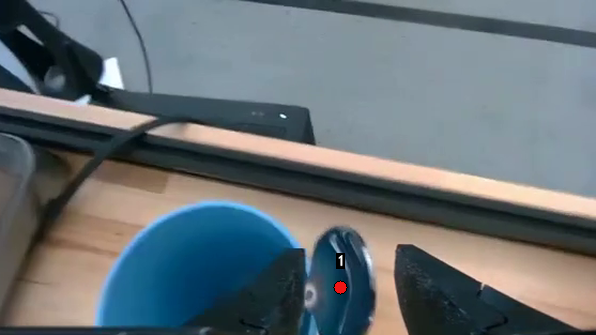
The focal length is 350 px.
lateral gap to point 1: left by 0.3 cm
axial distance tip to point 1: 1.7 cm
